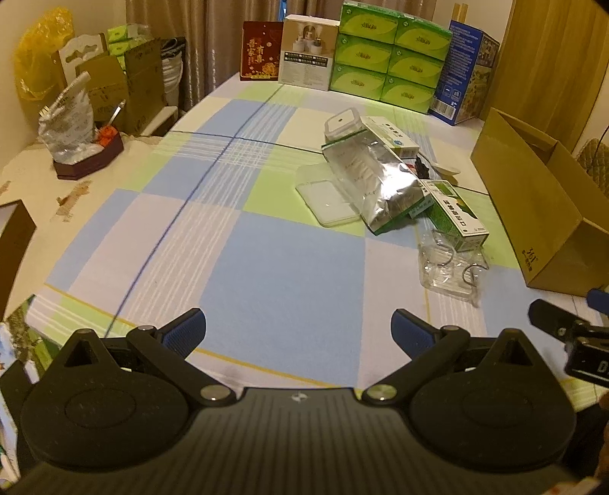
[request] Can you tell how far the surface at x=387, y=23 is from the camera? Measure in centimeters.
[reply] Roughly 47.9 centimeters.
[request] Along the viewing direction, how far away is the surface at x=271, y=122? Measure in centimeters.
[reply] I'd say 49.8 centimeters.
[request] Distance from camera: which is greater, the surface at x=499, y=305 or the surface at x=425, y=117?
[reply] Looks like the surface at x=425, y=117.
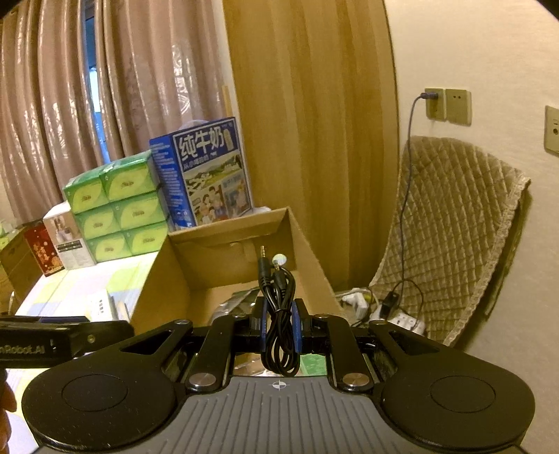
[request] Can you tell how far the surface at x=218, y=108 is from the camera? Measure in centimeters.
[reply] Roughly 136.4 centimeters.
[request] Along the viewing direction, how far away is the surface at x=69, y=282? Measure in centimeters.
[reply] I'd say 55.7 centimeters.
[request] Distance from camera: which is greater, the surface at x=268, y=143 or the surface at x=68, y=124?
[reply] Looks like the surface at x=68, y=124.
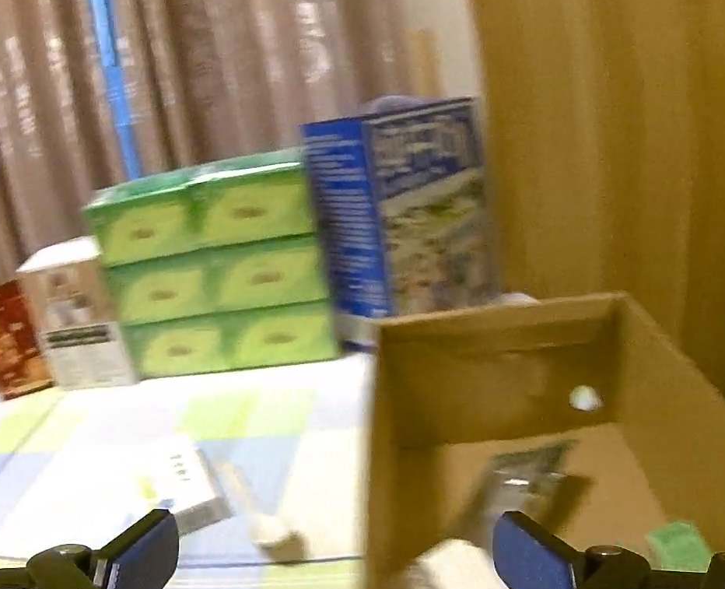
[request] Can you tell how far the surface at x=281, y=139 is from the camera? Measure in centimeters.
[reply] Roughly 154.6 centimeters.
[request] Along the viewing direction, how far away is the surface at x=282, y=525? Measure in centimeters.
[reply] I'd say 43.2 centimeters.
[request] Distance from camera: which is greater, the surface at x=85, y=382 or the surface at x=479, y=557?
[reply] Looks like the surface at x=85, y=382.
